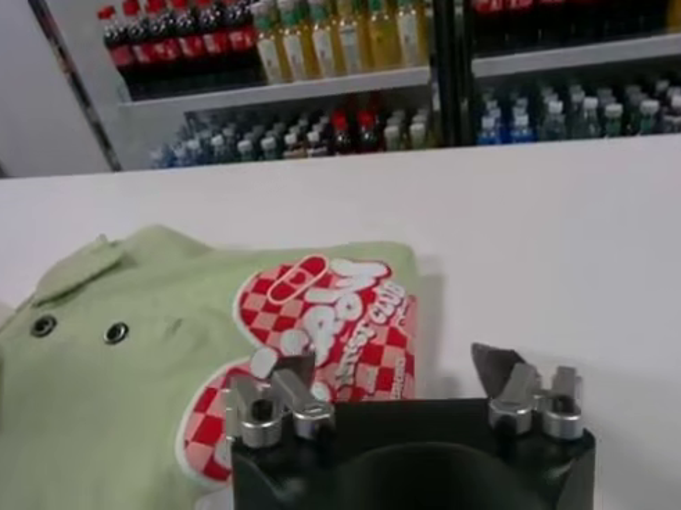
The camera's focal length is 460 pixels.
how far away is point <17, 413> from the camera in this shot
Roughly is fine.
27 cm.
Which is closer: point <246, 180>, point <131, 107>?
Point <246, 180>.
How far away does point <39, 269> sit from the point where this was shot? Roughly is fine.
43 cm.
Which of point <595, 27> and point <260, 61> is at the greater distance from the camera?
Point <260, 61>.
